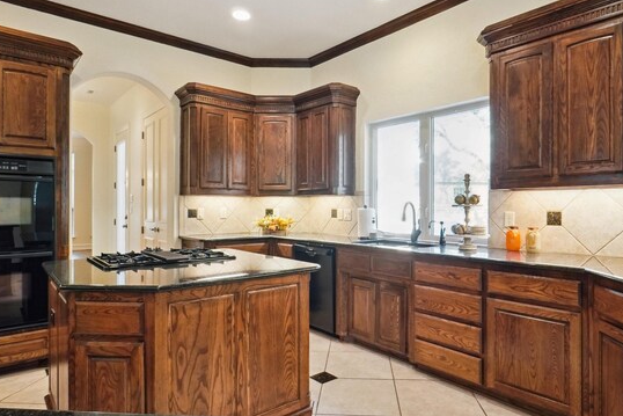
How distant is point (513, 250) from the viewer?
9.34 feet

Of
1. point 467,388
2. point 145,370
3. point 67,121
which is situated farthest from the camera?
point 67,121

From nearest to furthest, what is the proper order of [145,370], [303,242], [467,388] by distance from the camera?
[145,370] < [467,388] < [303,242]

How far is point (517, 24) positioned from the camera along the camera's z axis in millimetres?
2636

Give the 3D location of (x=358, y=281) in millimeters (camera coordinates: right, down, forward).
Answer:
(413, 634, 3537)

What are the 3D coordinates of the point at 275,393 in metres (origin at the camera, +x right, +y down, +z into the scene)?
(-0.19, 0.98, 2.18)

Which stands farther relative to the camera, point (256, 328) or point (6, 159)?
point (6, 159)

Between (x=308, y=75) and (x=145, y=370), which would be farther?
(x=308, y=75)

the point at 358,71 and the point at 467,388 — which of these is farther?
the point at 358,71

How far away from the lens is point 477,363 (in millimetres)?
2590

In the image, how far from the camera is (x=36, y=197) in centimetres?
323

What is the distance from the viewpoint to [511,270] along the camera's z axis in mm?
2401

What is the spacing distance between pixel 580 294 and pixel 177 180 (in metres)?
3.99

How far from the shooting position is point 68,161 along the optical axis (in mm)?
3383

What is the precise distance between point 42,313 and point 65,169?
3.67 ft

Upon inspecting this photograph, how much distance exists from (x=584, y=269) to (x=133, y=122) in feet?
20.3

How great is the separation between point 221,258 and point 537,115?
2225 mm

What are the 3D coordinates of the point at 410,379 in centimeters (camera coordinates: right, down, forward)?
(71, 122, 290)

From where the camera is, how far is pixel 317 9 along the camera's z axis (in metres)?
3.78

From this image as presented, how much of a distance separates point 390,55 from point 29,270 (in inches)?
144

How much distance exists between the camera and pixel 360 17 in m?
3.92

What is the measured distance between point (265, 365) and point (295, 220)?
9.89 ft

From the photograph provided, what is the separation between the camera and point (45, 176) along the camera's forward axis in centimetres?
326
